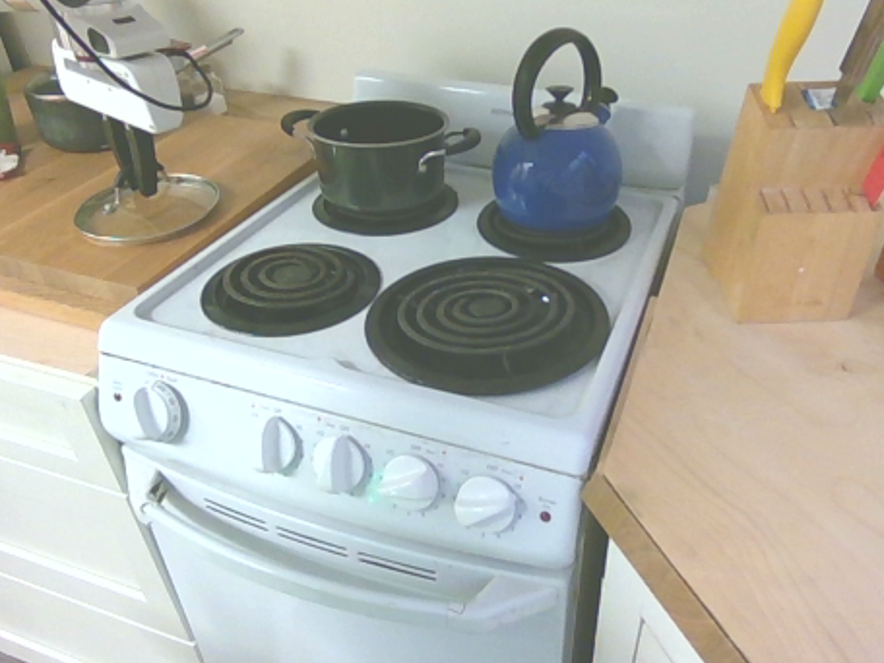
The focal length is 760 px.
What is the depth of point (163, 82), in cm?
77.7
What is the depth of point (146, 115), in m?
0.78
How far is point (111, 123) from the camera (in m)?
0.86
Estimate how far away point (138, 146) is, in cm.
84.6
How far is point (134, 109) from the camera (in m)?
0.79
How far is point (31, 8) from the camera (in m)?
0.69
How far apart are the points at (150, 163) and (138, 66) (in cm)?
13.9
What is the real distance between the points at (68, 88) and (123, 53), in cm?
17.8
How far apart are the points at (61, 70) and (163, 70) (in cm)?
18.4
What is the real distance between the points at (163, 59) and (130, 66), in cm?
3.6
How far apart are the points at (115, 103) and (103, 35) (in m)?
0.09
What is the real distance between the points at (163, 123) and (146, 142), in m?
0.08
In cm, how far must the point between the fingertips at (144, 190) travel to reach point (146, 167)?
4.6
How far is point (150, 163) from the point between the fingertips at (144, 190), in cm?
4.9
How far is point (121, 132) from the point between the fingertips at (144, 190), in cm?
7.1
